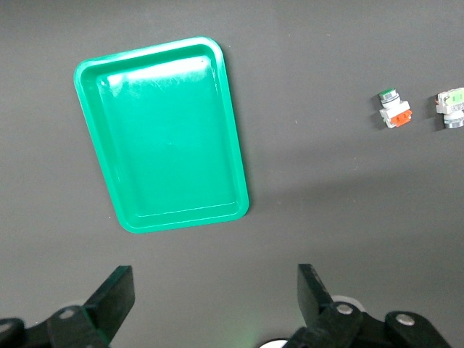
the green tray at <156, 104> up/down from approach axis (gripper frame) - Up by 6.5 inches
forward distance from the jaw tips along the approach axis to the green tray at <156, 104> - 14.5 inches
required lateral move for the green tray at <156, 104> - Left
